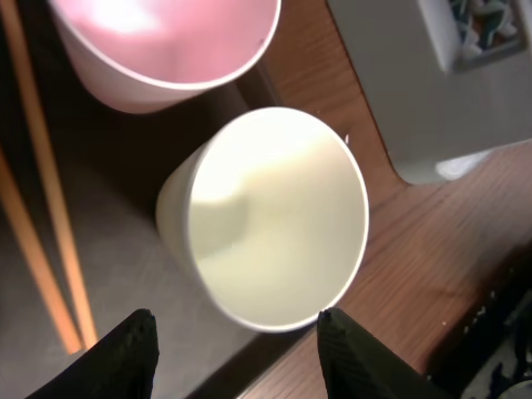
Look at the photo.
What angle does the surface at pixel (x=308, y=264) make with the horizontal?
about 82°

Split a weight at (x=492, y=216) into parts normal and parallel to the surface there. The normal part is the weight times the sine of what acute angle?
about 90°

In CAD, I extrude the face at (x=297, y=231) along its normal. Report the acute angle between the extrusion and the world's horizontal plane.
about 5°

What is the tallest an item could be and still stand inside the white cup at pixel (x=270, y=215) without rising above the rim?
about 3 inches

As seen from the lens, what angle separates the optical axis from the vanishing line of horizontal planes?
about 60°

